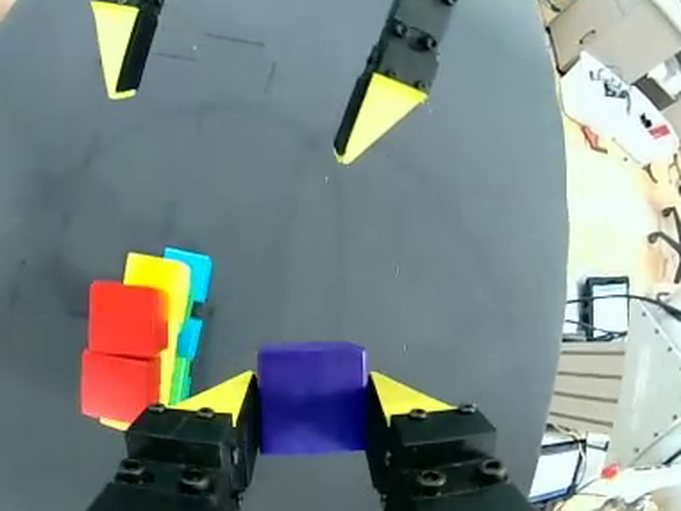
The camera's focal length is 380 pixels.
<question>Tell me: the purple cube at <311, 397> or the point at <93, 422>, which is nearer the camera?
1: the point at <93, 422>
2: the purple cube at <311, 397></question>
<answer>2</answer>
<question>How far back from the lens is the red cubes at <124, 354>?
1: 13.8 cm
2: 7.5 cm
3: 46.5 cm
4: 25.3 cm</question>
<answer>1</answer>
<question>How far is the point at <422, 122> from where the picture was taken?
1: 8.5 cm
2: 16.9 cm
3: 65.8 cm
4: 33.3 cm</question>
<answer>4</answer>
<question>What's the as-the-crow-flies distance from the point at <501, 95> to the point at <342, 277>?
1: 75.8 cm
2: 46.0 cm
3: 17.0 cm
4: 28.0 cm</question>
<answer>4</answer>
